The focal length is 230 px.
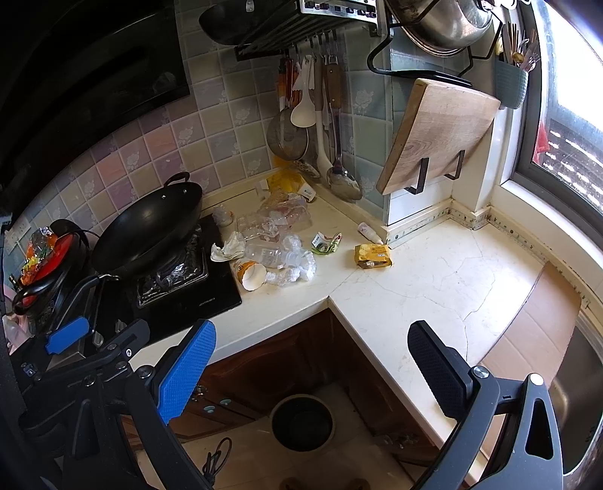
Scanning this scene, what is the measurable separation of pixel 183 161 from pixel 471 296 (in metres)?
0.98

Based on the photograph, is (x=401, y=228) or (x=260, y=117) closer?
(x=401, y=228)

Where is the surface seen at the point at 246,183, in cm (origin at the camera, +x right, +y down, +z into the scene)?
(-25.2, -29.7, 88.7)

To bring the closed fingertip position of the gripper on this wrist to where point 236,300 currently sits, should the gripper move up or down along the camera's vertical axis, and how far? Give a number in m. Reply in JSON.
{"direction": "down", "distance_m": 0.059}

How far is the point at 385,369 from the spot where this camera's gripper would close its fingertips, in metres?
0.29

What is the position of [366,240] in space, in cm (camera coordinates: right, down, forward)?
(14.7, -4.3, 58.9)

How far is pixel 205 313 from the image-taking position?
1.559 ft

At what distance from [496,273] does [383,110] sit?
0.46 m

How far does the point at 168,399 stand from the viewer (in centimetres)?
6.4

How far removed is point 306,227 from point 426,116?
44.0cm

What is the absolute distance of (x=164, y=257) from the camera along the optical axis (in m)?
0.44

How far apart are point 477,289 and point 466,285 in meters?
0.03

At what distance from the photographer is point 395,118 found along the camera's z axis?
0.38 m

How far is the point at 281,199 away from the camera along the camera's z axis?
0.69 m

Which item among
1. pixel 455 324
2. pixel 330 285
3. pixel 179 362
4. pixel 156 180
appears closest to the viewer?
pixel 179 362

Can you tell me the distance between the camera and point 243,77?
25.45 inches

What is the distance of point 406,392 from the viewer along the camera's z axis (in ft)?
0.99

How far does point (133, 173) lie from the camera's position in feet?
2.13

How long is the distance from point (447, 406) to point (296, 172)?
0.77 meters

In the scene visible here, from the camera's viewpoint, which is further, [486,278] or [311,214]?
[311,214]

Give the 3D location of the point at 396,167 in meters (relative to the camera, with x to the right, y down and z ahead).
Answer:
(0.164, -0.170, 0.395)

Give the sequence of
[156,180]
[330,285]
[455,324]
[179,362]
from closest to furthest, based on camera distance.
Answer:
[179,362] → [455,324] → [330,285] → [156,180]

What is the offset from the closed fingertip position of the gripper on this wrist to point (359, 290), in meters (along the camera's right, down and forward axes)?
(0.103, 0.032, 0.343)

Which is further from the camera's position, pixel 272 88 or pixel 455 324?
pixel 272 88

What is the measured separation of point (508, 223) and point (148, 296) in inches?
42.23

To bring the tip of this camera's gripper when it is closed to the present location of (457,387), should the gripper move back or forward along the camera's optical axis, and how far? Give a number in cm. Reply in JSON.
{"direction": "back", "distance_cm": 6.5}

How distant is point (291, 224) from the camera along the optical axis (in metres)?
0.64
